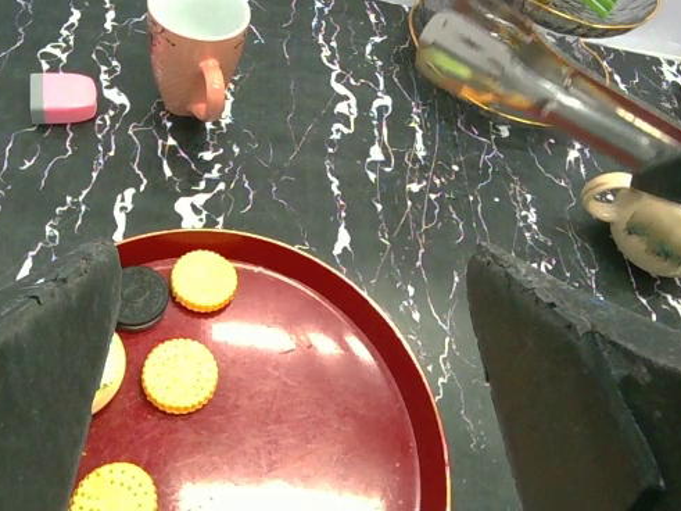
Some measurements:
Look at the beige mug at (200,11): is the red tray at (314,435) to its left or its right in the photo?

right

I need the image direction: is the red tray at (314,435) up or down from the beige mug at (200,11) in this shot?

down

